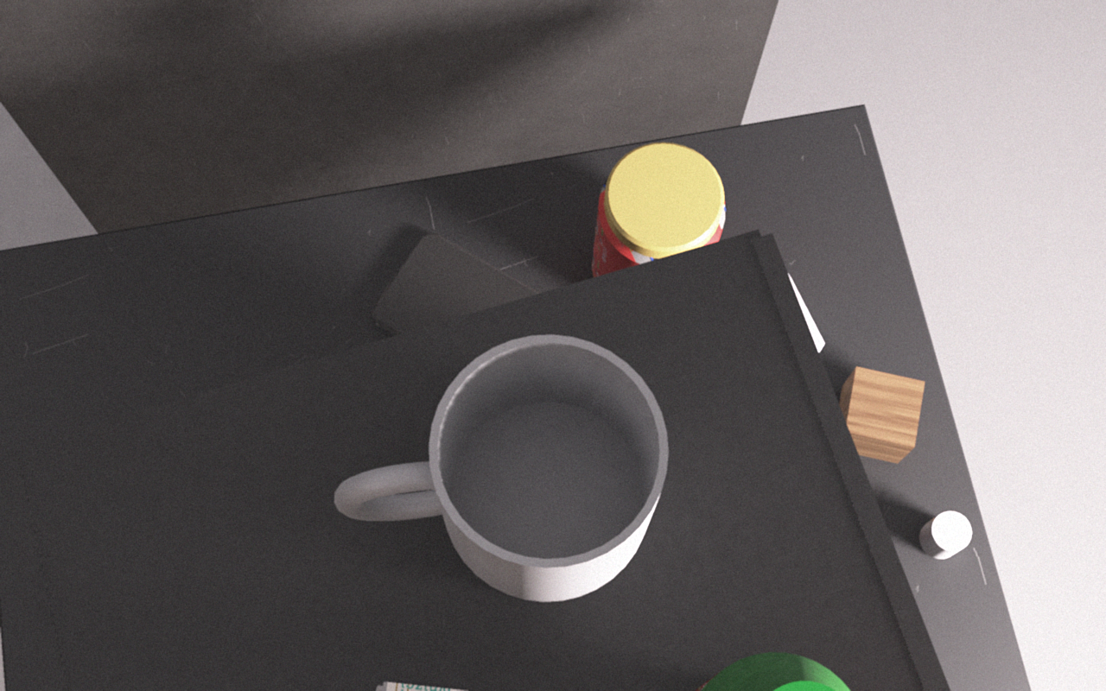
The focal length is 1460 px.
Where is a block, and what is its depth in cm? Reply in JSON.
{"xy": [881, 413], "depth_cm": 88.2}
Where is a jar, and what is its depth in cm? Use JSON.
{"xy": [657, 206], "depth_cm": 83.7}
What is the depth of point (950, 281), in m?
1.901
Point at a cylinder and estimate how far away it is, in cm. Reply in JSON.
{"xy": [945, 535], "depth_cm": 87.3}
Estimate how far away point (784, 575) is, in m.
0.566
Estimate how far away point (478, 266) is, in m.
0.943
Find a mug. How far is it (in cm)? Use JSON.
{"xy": [533, 468], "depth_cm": 57.3}
